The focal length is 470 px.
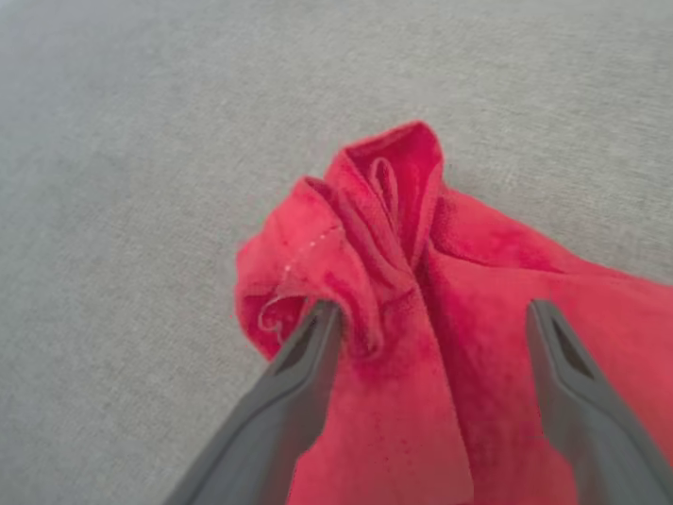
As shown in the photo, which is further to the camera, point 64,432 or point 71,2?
point 71,2

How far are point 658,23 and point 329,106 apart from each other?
0.18 metres

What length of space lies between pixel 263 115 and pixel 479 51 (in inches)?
4.90

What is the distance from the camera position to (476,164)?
0.21m

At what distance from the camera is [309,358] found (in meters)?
0.09

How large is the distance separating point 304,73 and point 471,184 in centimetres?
13.4

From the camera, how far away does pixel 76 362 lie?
0.25m

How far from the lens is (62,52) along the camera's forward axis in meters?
0.41

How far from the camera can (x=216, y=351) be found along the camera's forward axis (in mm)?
216

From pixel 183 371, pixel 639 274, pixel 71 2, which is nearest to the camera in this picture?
pixel 639 274

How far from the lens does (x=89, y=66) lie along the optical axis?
1.243 feet

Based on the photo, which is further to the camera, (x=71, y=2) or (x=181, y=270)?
(x=71, y=2)

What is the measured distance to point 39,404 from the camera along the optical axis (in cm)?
24.8

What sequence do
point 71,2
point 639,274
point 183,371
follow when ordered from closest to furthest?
point 639,274
point 183,371
point 71,2

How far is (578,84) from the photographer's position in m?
0.21

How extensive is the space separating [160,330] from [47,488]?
0.08 meters

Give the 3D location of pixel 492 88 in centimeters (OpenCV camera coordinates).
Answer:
(7.9, -8.4, 22.9)

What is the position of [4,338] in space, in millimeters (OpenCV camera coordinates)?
(-174, 46, 277)

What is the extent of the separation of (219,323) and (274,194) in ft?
0.22

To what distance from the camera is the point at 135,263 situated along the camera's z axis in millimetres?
258

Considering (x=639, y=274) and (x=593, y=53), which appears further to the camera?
(x=593, y=53)

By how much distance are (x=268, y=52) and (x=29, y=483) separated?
26.1 centimetres

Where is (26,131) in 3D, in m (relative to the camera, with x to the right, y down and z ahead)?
(-0.211, -0.083, 0.365)
